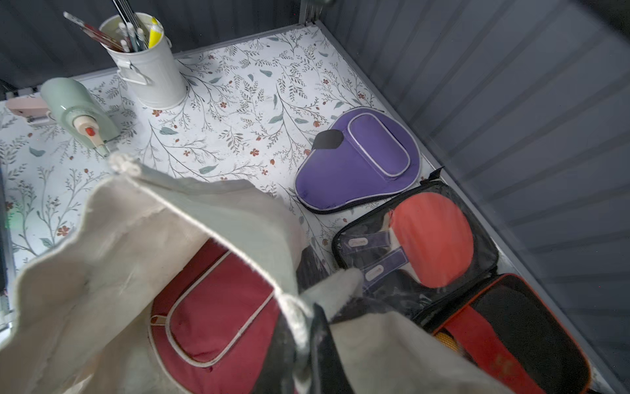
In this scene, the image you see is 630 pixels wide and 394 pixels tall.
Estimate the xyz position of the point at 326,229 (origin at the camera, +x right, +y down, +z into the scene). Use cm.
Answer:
(3.6, 6.0, 39.9)

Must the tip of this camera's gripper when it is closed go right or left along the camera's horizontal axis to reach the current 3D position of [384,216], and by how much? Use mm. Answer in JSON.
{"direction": "right", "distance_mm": 138}

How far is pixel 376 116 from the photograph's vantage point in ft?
1.597

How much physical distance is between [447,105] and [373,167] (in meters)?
0.190

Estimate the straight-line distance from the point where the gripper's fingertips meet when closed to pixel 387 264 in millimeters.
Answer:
300

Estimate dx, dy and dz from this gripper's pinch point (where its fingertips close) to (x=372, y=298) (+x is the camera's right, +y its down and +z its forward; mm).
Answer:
(98, 94, 233)

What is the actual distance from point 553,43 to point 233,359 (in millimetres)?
566

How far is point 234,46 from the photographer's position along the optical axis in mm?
545

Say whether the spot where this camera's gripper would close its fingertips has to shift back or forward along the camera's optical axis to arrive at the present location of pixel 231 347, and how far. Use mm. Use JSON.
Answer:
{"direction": "forward", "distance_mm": 183}

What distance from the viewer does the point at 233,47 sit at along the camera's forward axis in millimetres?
541

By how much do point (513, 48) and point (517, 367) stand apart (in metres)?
0.435

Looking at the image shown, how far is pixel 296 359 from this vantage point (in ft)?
0.218

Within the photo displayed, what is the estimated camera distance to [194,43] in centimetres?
55.7

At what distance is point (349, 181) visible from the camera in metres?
0.426

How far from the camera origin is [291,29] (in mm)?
606

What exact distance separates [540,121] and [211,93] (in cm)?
58.6

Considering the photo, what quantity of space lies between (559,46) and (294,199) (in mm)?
423

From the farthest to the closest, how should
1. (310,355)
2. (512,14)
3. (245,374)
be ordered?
(512,14) → (245,374) → (310,355)

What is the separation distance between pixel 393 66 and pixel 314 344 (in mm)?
587

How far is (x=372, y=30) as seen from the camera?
0.524 meters

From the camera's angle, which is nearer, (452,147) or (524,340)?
(524,340)

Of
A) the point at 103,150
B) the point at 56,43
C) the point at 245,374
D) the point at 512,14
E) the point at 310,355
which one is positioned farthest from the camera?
the point at 56,43

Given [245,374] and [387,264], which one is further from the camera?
[387,264]

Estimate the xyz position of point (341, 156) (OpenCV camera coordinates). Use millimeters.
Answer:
(69, -70, 440)

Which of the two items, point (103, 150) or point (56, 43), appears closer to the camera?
point (103, 150)

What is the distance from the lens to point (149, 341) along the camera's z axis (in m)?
0.269

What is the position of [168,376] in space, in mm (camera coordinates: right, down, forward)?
(-163, 201, 261)
